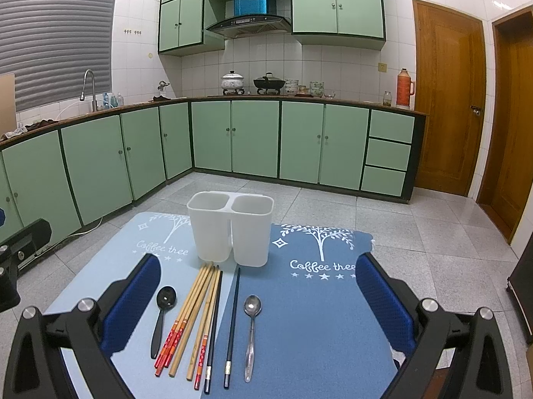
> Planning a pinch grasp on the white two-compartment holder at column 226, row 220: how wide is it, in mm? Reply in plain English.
The span of the white two-compartment holder at column 226, row 220 from edge to edge is 142 millimetres.
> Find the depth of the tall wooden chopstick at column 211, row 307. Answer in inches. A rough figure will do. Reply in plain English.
The estimated depth of the tall wooden chopstick at column 211, row 307 from the camera is 13 inches.
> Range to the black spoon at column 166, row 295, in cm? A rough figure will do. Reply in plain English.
The black spoon at column 166, row 295 sits 34 centimetres from the camera.
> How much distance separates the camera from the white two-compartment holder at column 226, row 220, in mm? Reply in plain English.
Measured from the camera, the white two-compartment holder at column 226, row 220 is 406 millimetres away.
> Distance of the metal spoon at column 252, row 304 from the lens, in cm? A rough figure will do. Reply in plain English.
Along the camera's viewing axis, the metal spoon at column 252, row 304 is 35 centimetres out.
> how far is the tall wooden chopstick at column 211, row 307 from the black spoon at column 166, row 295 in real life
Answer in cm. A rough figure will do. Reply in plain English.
The distance separating the black spoon at column 166, row 295 and the tall wooden chopstick at column 211, row 307 is roughly 8 centimetres.
